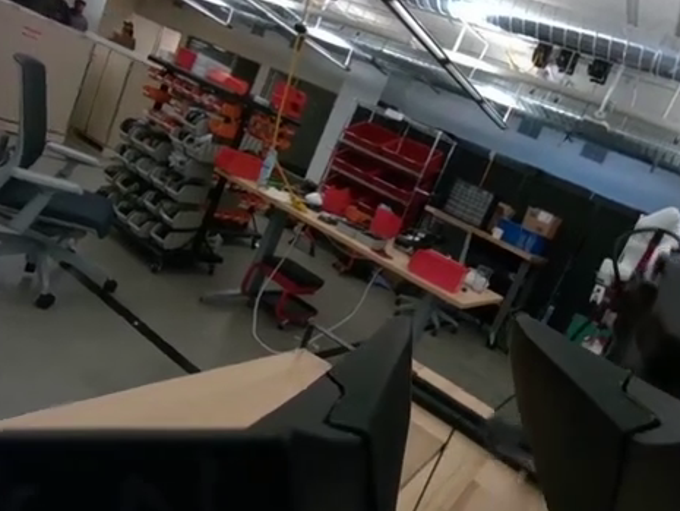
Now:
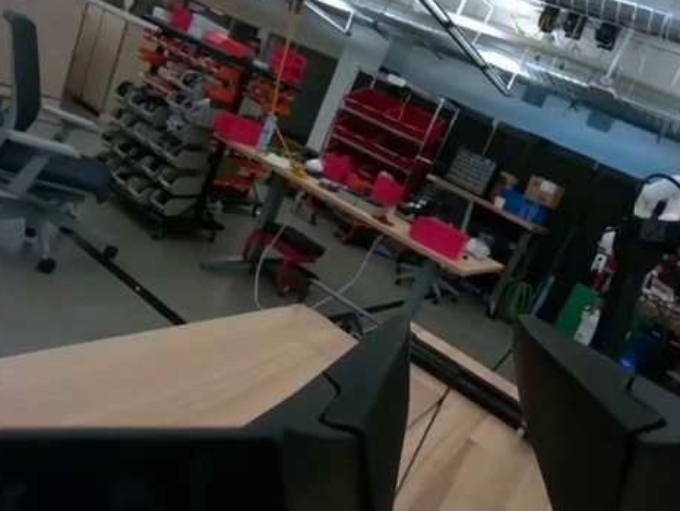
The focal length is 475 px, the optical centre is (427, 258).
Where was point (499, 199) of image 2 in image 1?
[497, 230]
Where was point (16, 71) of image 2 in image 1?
[24, 110]
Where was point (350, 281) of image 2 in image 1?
[349, 314]
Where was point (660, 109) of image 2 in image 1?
[653, 140]
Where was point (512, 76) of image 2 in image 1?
[508, 110]
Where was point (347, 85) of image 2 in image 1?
[346, 119]
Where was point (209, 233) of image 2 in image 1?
[208, 266]
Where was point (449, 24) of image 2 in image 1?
[446, 60]
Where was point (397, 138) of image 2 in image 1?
[395, 170]
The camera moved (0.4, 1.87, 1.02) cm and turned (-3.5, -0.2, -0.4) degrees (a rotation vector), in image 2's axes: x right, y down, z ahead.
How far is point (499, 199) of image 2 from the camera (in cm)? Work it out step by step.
Match in image 1: (497, 230)
Lens distortion: small
Corrected for the turn = (497, 230) rotated by (3.5, 0.2, 0.4) degrees = (499, 201)
Disparity in y = 201 - 199 = 2 px, too small to triangulate
Estimated depth: about 439.1 cm
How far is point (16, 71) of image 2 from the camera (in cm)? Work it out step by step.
Match in image 1: (24, 110)
Lens distortion: small
Corrected for the turn = (24, 110) rotated by (3.5, 0.2, 0.4) degrees = (19, 75)
Disparity in y = 75 - 71 = 4 px, too small to triangulate
Estimated depth: about 201.8 cm
